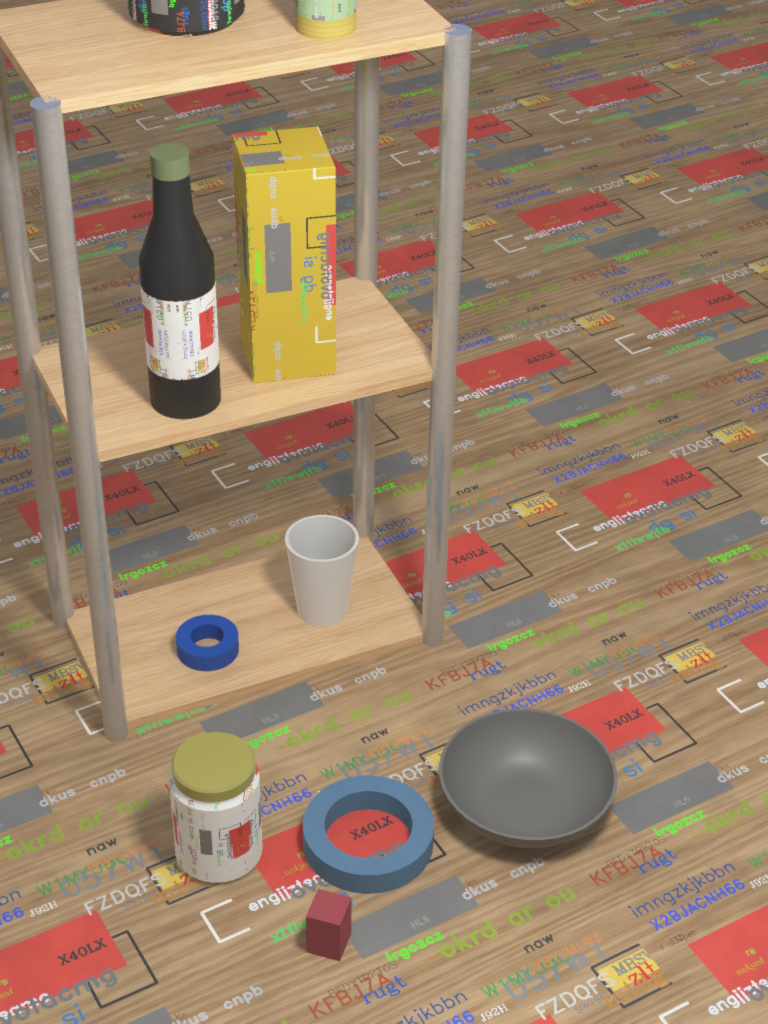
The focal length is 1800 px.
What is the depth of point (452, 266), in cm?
149.5
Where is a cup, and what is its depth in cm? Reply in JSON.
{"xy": [322, 567], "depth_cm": 170.7}
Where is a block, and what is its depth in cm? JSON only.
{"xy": [328, 924], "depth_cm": 144.2}
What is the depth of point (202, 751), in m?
1.49
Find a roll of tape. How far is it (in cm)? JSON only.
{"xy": [207, 631], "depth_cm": 174.6}
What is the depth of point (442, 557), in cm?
169.4
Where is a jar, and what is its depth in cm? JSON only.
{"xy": [216, 807], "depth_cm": 146.7}
